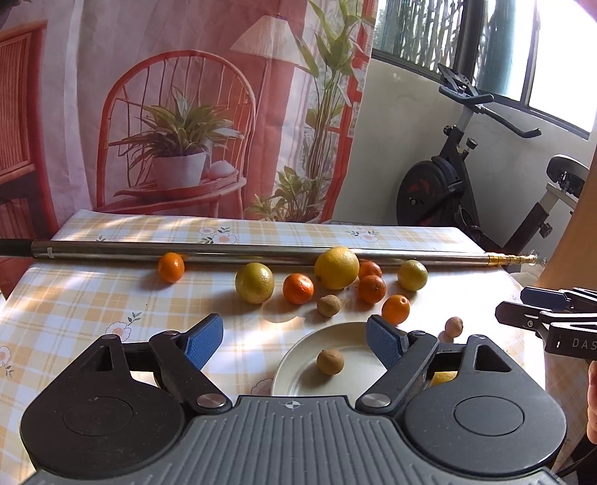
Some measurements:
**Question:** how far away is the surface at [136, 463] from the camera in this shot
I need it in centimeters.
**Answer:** About 3.5 centimeters

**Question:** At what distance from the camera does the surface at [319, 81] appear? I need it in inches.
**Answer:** About 30.2 inches

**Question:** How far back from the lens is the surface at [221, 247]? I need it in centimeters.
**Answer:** About 37.3 centimeters

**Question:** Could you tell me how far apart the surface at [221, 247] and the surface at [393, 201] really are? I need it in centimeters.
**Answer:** About 147.7 centimeters

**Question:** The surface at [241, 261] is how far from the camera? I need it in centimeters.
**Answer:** About 38.0 centimeters

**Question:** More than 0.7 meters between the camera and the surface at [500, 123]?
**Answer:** Yep

